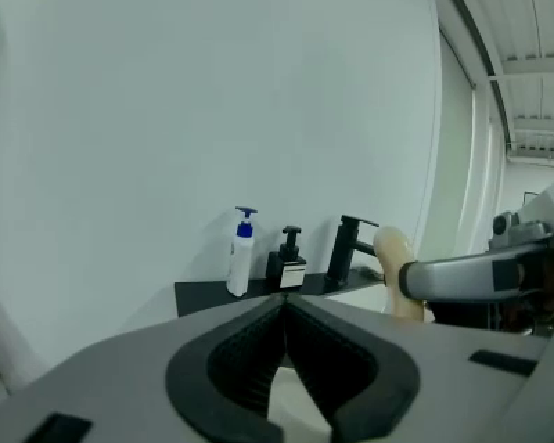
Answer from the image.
### The soap at x=394, y=255 is it farther from camera than the spot at x=267, y=226? Reply YES or NO.
NO

### Distance of the spot at x=117, y=103 from the lens, in meters?
0.271 m

### Let me know the depth of the spot at x=273, y=112. Measure in meters.
0.411 m

